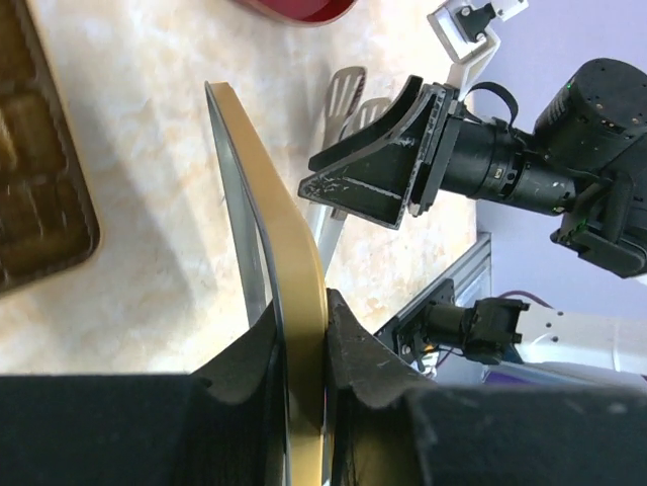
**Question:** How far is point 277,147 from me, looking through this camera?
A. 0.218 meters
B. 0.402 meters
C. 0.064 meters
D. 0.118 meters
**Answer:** B.

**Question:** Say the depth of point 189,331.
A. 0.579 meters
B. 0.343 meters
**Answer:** B.

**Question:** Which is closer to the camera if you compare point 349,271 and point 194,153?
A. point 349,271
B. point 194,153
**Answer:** B.

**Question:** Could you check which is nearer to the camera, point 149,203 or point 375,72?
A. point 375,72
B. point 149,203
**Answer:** B.

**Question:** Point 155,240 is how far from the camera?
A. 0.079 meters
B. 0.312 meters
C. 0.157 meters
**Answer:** B.

